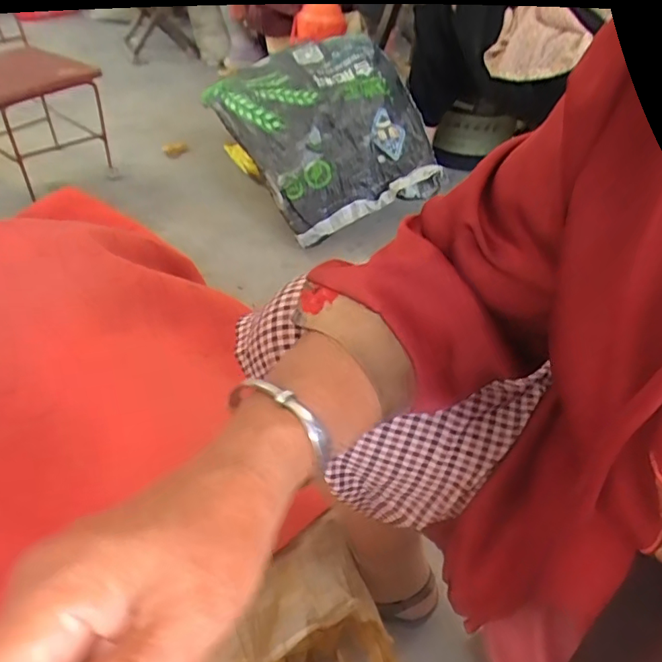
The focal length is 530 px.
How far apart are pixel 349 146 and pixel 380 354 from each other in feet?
3.437

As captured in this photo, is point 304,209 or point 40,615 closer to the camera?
point 40,615

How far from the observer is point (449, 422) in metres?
0.364

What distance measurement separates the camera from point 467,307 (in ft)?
0.981

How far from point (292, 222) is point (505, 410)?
37.02 inches

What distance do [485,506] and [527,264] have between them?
0.564 feet

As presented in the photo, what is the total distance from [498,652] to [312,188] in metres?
1.074

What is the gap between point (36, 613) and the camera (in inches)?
5.56

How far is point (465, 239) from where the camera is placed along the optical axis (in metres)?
0.287

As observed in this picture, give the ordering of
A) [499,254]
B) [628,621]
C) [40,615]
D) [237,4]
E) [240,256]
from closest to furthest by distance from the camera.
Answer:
[40,615]
[628,621]
[499,254]
[240,256]
[237,4]

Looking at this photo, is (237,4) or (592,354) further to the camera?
(237,4)

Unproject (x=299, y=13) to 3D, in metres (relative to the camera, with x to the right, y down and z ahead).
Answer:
(-0.104, -1.032, 1.738)

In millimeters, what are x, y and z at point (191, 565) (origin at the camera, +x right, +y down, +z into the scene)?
(-43, 72, 163)

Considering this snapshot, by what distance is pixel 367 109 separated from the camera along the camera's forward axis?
4.080ft

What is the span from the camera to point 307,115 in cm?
127.6

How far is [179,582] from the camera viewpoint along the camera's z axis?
161mm

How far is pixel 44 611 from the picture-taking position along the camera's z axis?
0.142 m

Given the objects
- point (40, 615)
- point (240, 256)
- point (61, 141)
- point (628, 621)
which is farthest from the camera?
point (61, 141)

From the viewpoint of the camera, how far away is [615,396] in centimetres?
22.5

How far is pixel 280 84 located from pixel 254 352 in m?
1.127

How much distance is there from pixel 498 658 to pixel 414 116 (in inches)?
47.35

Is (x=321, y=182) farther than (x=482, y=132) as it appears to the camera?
No

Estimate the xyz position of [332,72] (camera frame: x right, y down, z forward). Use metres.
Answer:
(0.004, -0.652, 1.348)
